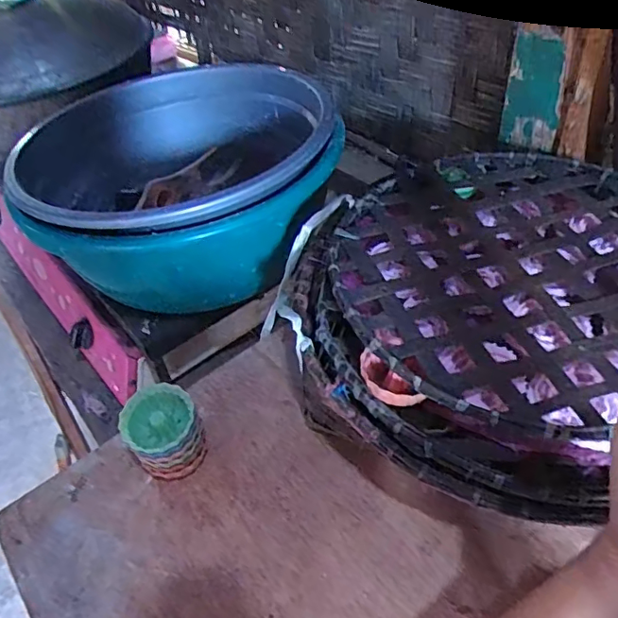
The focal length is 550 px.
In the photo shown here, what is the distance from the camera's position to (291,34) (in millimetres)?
1127

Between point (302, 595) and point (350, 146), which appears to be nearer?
point (302, 595)

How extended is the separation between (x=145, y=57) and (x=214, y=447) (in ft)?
2.924

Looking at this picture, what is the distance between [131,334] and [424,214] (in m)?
0.420

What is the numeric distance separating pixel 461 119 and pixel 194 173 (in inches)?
17.54

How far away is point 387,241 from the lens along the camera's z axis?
1.781 ft

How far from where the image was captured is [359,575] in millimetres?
441

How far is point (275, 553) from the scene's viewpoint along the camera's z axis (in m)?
0.457

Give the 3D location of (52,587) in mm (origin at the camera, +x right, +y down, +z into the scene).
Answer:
(-210, 228, 447)

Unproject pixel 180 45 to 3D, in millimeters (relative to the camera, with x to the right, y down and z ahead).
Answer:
(-360, -739, 1548)

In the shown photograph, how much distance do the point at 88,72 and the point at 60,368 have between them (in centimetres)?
53.5

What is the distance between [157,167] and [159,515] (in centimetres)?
65.7

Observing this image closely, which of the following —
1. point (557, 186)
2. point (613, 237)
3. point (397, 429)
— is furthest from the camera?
point (557, 186)

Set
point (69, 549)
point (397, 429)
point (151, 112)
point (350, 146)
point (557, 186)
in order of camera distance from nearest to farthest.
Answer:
1. point (397, 429)
2. point (69, 549)
3. point (557, 186)
4. point (151, 112)
5. point (350, 146)

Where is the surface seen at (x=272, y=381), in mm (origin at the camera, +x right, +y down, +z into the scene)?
(-38, 75, 569)

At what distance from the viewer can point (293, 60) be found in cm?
119.4

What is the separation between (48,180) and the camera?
0.783 meters

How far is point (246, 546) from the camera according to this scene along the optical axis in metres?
0.462

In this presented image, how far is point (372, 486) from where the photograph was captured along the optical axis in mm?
482

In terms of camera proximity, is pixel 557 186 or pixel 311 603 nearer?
pixel 311 603

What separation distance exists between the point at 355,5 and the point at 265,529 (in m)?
0.838

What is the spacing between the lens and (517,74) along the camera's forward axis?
26.47 inches

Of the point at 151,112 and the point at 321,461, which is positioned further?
the point at 151,112
